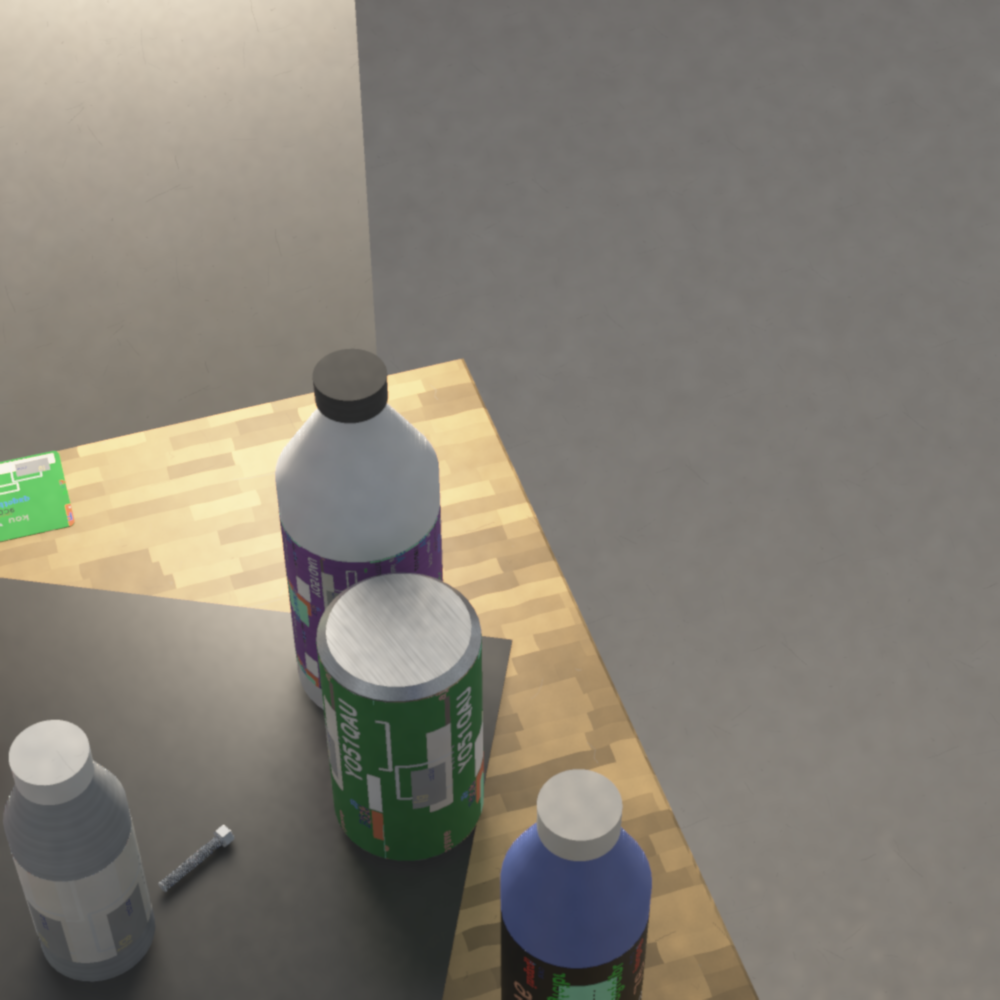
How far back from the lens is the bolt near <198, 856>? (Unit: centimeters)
89.2
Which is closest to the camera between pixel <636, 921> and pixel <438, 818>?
pixel <636, 921>
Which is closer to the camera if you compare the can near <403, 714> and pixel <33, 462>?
can near <403, 714>
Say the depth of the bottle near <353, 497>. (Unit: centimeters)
84.8
